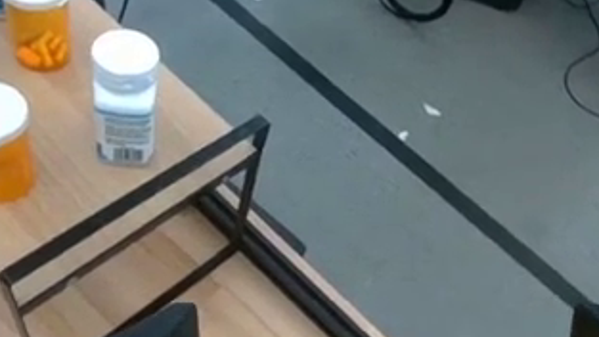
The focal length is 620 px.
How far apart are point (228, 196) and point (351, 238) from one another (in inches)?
43.28

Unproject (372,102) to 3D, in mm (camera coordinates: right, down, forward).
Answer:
(237, -208, 2012)

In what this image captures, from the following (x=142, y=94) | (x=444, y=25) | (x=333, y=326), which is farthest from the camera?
(x=444, y=25)

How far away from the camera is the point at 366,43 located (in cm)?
218.9

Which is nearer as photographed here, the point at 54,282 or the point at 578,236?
the point at 54,282

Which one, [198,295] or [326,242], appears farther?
[326,242]

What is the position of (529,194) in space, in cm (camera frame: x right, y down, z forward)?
(72.6, 8.2, 192.4)

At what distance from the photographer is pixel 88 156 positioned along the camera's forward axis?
44.0cm

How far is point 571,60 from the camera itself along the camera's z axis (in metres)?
2.429

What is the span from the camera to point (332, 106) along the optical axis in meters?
1.966

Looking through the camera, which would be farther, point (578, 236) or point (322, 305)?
point (578, 236)

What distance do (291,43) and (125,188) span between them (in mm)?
1731

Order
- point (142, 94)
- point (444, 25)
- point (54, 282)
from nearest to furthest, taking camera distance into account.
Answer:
1. point (54, 282)
2. point (142, 94)
3. point (444, 25)

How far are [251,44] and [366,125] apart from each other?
1.500 feet

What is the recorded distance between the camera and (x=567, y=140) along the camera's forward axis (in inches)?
83.60

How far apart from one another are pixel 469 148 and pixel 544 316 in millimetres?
594

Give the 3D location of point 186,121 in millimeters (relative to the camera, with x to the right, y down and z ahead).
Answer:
(-83, -34, 475)

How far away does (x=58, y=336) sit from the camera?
1.654 feet

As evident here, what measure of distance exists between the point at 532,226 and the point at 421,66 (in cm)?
69.2

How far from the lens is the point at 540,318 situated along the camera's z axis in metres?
1.643

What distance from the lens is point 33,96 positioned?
46.1 centimetres

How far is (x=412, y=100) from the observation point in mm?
2063

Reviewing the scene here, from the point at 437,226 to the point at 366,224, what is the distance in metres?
0.216
